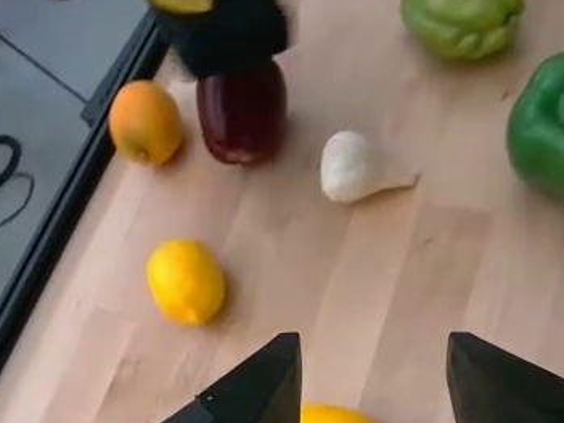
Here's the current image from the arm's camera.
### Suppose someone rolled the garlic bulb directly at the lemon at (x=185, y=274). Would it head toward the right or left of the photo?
Left.

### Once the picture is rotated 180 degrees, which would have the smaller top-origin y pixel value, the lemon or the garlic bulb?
The lemon.

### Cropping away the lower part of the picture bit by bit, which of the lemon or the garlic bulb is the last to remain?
The garlic bulb.

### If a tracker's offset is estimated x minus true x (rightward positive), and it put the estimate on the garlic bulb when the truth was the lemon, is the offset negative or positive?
Positive.

